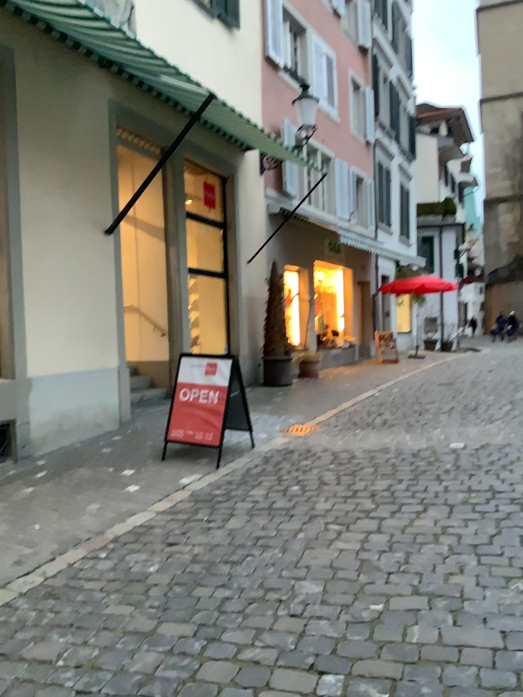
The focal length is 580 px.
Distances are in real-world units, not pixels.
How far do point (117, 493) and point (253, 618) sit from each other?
7.56 ft

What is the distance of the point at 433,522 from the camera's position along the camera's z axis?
341cm

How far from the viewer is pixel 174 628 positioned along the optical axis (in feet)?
8.30

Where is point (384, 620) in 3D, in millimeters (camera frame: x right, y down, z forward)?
(517, 1171, 2412)

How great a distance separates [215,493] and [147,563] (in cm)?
123

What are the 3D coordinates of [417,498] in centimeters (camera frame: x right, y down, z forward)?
(105, 106, 387)

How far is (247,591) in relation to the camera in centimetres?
281

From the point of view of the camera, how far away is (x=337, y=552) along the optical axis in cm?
314

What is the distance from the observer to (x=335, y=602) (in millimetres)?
2617

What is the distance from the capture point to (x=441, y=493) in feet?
12.9

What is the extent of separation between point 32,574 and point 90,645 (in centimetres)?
95

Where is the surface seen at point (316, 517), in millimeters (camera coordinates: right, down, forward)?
(358, 1138, 3717)

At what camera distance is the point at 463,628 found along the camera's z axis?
229 centimetres

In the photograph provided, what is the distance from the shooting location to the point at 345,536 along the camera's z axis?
3354 mm

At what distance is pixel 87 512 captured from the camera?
4.18m
